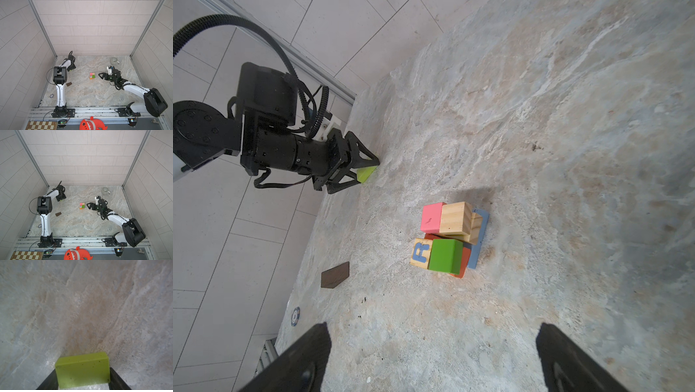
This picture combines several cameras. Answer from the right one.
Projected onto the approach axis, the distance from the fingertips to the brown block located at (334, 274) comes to 28.1 cm.
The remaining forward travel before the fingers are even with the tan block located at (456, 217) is 13.4 cm.
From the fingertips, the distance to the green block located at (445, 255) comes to 12.4 cm.
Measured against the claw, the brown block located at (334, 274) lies left.
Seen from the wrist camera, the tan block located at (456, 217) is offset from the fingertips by 2.7 cm to the right.
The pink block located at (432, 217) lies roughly 15.8 cm from the fingertips.
